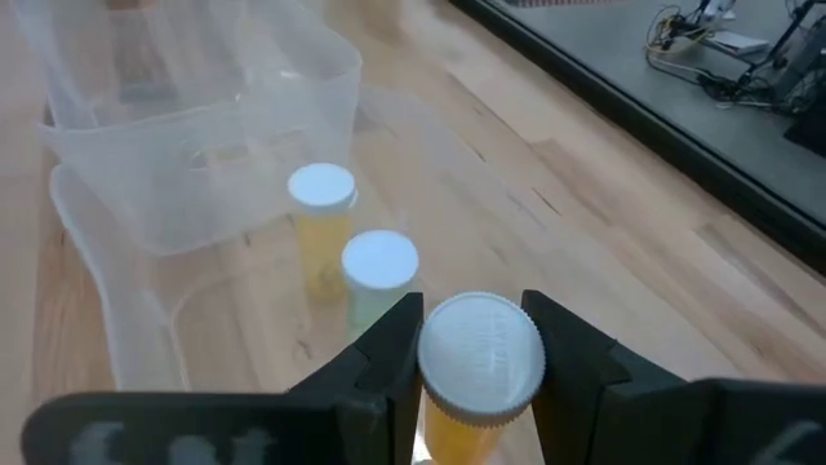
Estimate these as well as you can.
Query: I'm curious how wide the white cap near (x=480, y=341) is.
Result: 2.4 centimeters
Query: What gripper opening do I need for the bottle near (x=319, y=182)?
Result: 2.3 centimeters
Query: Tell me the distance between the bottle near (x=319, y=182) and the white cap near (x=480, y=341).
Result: 11.0 centimeters
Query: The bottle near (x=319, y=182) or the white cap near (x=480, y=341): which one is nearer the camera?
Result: the white cap
